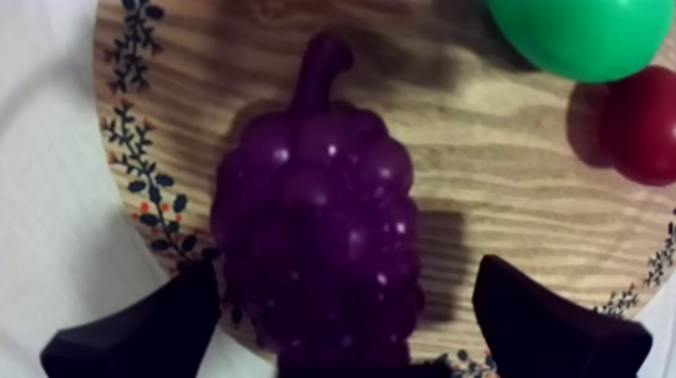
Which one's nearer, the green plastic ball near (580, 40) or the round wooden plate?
the green plastic ball
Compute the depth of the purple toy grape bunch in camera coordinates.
about 0.101 metres
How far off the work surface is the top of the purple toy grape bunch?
about 0.059 metres
